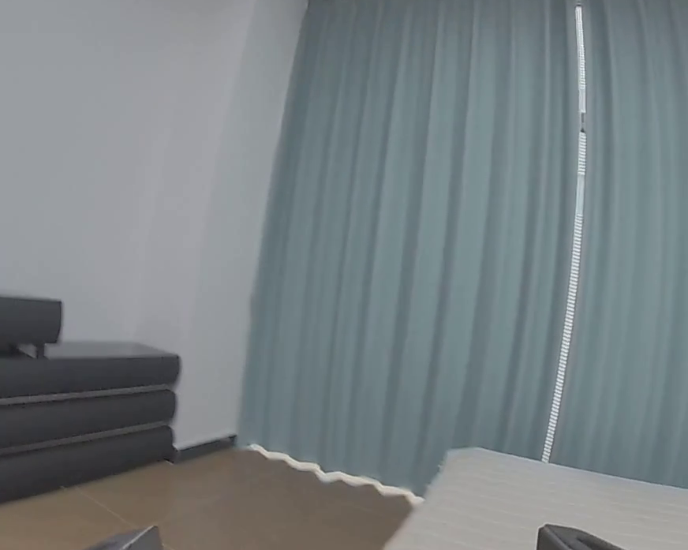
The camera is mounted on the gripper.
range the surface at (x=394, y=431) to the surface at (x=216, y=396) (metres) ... 0.96
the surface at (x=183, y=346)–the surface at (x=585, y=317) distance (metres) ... 1.85
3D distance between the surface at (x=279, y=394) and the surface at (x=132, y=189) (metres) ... 1.33
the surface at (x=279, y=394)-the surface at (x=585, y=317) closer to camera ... surface at (x=585, y=317)
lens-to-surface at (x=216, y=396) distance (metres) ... 2.07
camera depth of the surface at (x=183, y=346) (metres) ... 1.88
